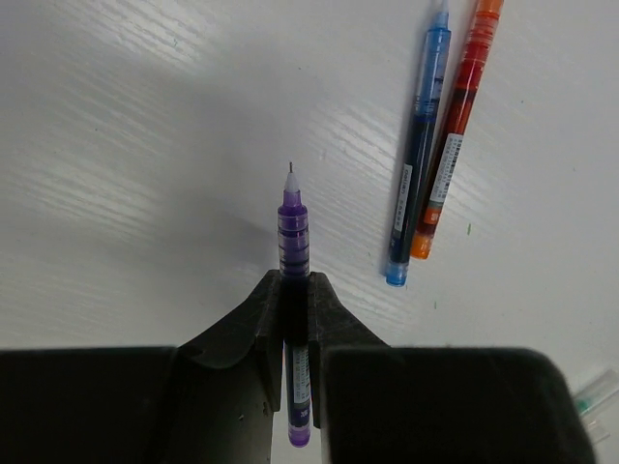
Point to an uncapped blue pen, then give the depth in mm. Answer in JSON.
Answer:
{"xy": [418, 155], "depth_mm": 157}

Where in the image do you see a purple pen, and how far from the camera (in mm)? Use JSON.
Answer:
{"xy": [293, 227], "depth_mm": 120}

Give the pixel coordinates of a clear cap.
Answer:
[600,391]

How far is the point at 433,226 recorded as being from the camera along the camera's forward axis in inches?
6.71

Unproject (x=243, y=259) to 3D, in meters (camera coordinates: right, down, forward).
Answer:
(-0.030, 0.010, 0.165)

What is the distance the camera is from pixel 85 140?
0.442 feet

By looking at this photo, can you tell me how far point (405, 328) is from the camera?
200mm

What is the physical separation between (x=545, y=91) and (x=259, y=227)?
0.462ft

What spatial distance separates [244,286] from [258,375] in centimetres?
10.7

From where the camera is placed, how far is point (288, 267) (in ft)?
0.419

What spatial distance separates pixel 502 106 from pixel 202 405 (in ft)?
0.569

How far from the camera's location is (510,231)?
0.192 meters

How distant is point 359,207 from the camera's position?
0.551 ft

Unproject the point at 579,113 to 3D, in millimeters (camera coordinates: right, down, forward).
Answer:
(126, -58, 176)

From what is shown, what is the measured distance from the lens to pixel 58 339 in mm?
159

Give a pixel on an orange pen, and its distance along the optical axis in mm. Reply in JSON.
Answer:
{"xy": [453, 135], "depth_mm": 157}

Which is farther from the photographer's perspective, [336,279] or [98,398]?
[336,279]

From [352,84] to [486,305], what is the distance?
0.458 feet

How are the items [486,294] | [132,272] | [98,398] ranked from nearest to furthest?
[98,398] → [132,272] → [486,294]

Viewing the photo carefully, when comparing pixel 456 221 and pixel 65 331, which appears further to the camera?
pixel 456 221

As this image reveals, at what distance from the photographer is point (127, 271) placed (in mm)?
155
